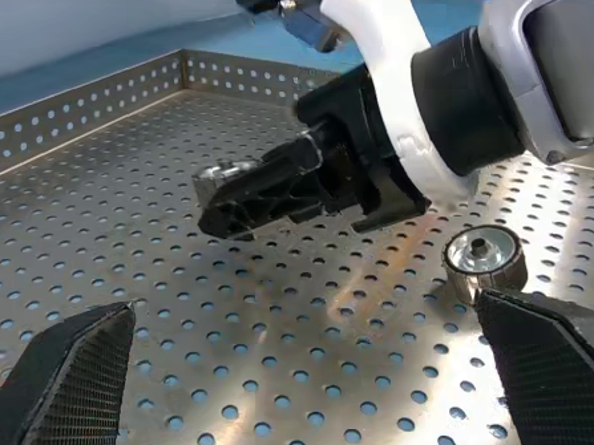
Input: Find the distance between the point at (354, 170) and the camera. Measure in centimeters. Number only.
Output: 22.1
Input: Find the distance between the point at (475, 259) and the camera. Measure in centimeters. Number only.
Output: 25.2
Input: Find the distance between the point at (84, 300) and the camera. Measure in centimeters. Number only.
Output: 25.6
Input: Find the distance between the point at (60, 51) and the camera. Measure in centimeters. Number only.
Output: 61.8
Input: Find the distance between the point at (324, 302) and the camera. Measure in centimeters. Number only.
Output: 25.8
Input: Find the distance between the point at (534, 190) and the camera. Measure in centimeters. Number only.
Output: 36.0
